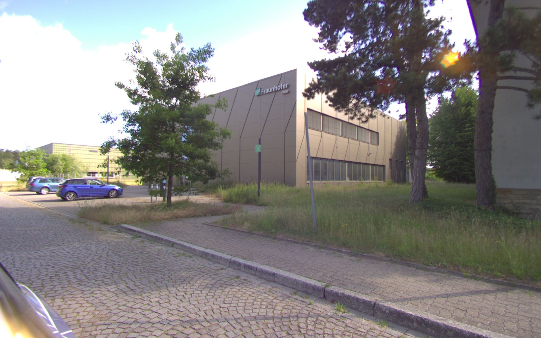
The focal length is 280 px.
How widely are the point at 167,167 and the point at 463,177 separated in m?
46.1

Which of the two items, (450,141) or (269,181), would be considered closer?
(269,181)

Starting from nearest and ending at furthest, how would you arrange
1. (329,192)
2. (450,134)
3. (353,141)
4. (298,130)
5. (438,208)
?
1. (438,208)
2. (329,192)
3. (298,130)
4. (353,141)
5. (450,134)

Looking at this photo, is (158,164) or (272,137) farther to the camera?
(272,137)

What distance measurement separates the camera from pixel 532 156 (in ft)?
43.7

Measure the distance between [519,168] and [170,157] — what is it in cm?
1631

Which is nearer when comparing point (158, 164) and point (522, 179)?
point (158, 164)

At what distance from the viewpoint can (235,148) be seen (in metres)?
27.4

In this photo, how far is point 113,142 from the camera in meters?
10.9

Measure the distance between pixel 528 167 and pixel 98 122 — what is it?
1897cm

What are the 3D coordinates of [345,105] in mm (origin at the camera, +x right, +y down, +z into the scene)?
(3034, -2333, 10836)

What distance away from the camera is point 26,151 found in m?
33.3

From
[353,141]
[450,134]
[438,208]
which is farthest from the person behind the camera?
[450,134]

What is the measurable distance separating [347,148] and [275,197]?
53.8 ft

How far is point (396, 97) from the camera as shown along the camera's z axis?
28.9 ft

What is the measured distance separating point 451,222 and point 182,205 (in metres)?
9.93

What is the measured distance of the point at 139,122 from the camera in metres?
11.0

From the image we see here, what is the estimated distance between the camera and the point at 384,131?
1484 inches

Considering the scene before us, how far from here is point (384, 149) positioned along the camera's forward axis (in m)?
37.7

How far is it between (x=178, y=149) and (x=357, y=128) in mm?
25695

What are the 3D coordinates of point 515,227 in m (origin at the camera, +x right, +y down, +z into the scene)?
(6.15, 1.42, 6.95)

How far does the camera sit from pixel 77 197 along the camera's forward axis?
62.0ft

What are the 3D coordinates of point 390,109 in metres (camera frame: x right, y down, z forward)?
(4.00, -1.84, 9.03)
